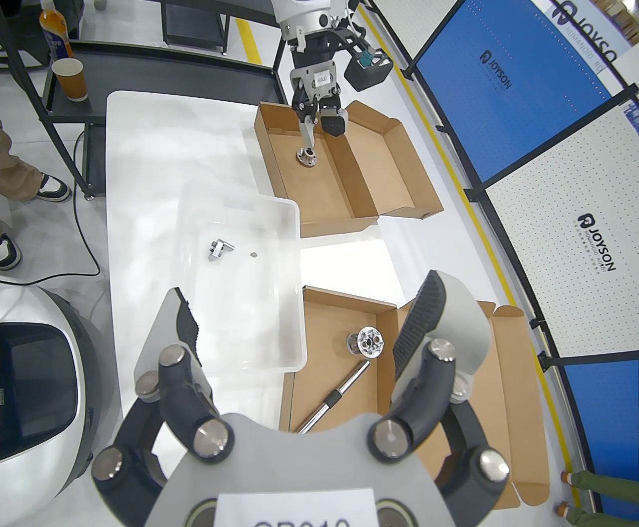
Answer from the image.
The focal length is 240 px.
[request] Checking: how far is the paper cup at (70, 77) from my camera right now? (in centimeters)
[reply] 54.6 cm.
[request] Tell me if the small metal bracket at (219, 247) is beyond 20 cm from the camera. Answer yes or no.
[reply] Yes.
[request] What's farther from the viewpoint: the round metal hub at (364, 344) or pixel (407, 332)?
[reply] The round metal hub at (364, 344).
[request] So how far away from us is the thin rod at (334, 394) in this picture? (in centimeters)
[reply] 43.4 cm.
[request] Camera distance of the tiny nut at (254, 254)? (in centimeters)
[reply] 48.2 cm.
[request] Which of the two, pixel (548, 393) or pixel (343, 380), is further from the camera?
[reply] Pixel (548, 393).
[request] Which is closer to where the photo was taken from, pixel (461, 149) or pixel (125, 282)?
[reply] Pixel (125, 282).
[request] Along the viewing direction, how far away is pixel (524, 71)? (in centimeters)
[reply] 149.6 cm.
